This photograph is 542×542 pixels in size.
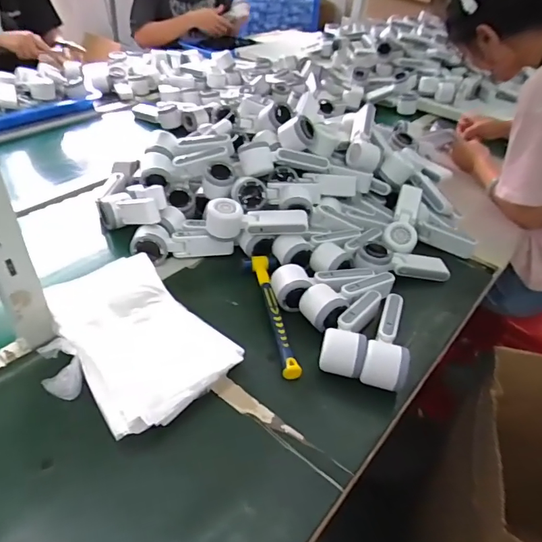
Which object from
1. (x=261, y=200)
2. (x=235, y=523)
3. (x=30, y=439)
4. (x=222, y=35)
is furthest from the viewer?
(x=222, y=35)

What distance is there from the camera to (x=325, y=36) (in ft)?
5.858

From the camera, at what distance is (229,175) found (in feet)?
2.668

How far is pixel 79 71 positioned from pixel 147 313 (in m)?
1.199

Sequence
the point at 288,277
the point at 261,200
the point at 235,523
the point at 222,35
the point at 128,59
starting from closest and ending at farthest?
the point at 235,523, the point at 288,277, the point at 261,200, the point at 128,59, the point at 222,35

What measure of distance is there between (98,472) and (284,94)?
1171 millimetres

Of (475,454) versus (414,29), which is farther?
(414,29)

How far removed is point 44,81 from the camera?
1222 millimetres

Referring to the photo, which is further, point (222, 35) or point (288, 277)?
point (222, 35)

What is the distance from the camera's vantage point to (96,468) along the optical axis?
460mm

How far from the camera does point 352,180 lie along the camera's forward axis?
2.776 feet

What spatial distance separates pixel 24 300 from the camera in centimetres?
53.3

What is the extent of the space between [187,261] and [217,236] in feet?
0.223

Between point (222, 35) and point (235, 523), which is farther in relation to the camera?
point (222, 35)

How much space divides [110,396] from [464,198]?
909 mm

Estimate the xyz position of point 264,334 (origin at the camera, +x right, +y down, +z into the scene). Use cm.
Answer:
(-0.9, 9.1, 63.4)

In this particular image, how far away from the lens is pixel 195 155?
2.666 feet

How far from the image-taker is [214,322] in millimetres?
657

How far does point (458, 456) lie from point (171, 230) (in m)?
0.623

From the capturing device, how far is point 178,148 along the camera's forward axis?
83.1cm

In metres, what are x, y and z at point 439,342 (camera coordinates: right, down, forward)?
(0.268, 0.113, 0.705)

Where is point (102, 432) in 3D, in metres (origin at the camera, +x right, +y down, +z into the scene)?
(-0.184, 0.177, 0.485)

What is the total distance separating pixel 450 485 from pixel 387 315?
0.343 meters
